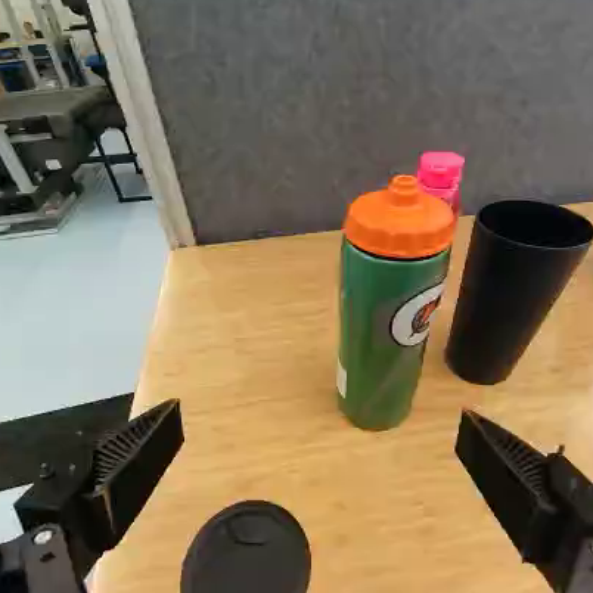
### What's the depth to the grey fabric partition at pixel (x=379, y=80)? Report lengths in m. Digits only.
0.520

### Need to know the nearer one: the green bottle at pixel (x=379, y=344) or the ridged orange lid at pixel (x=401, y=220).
ridged orange lid

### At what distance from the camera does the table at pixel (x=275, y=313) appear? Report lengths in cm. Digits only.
46.8

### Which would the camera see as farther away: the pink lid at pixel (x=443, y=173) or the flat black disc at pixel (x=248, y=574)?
pink lid

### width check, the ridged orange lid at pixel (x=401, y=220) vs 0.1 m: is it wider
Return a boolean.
False

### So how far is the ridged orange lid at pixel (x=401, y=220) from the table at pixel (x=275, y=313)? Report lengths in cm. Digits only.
28.5

